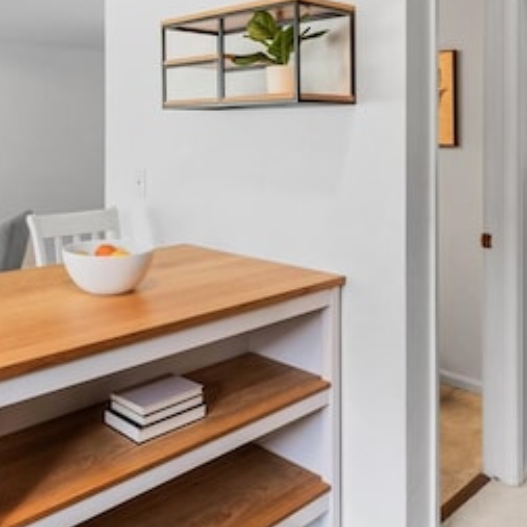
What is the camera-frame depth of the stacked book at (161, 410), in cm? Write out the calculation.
Edge pixels: (103, 422), (204, 389)
Physical size across the line of sight ≈ 28.7 cm
Size in the image = √((204 - 103)² + (422 - 389)²) = 106 px
Focal length ≈ 680 px
Distance from the camera = focal length × physical size / size in the image = 680 × 28.7 / 106 = 184.1 cm
